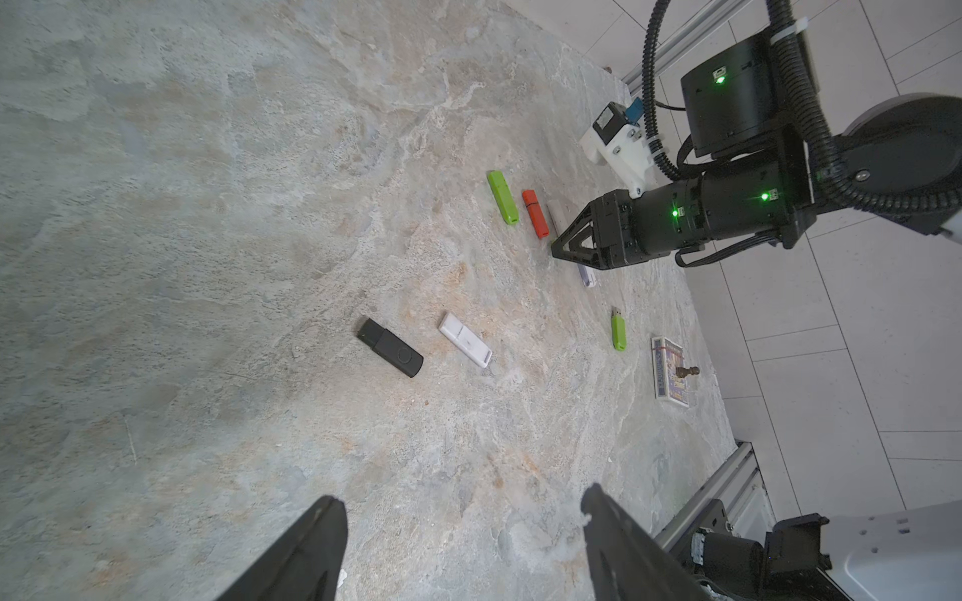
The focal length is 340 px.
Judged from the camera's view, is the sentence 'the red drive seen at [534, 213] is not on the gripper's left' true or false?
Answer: true
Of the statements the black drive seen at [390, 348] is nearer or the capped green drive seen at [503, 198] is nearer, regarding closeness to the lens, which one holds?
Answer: the black drive is nearer
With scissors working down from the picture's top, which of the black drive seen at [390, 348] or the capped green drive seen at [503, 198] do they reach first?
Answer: the capped green drive
